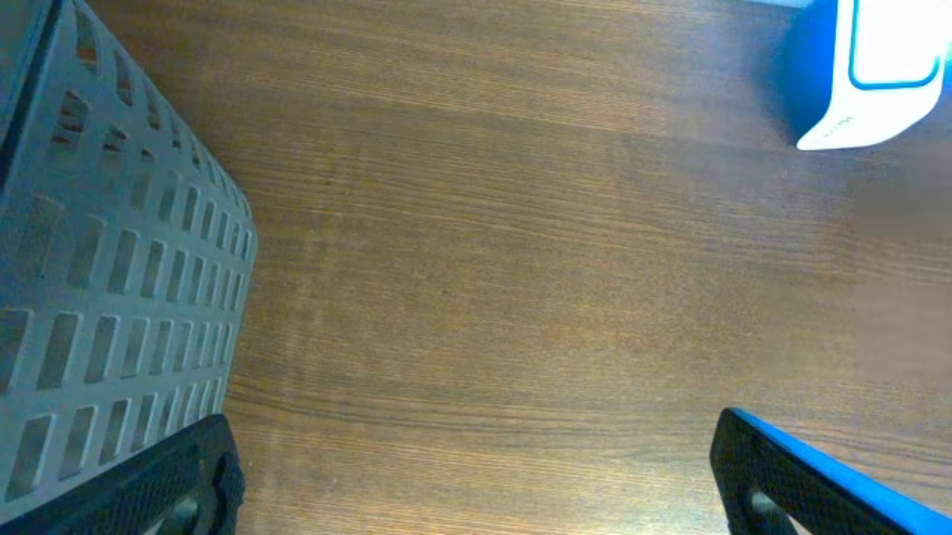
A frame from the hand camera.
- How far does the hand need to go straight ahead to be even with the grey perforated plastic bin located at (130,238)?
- Around 12.5 cm forward.
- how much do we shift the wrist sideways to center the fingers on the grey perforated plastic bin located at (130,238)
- Best guess: 15.4 cm left.
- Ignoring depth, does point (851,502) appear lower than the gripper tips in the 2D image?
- Yes.
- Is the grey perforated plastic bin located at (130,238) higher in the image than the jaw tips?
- Yes.
